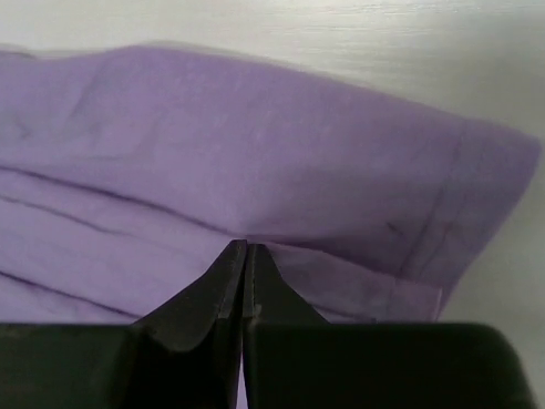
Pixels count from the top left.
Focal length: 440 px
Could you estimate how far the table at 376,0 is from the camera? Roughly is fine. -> I'd estimate 12 cm.
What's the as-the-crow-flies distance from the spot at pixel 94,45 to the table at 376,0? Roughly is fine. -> roughly 11 cm
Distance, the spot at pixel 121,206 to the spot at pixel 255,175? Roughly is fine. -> Estimated: 8 cm.
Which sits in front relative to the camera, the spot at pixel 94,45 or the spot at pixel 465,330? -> Should be the spot at pixel 465,330.
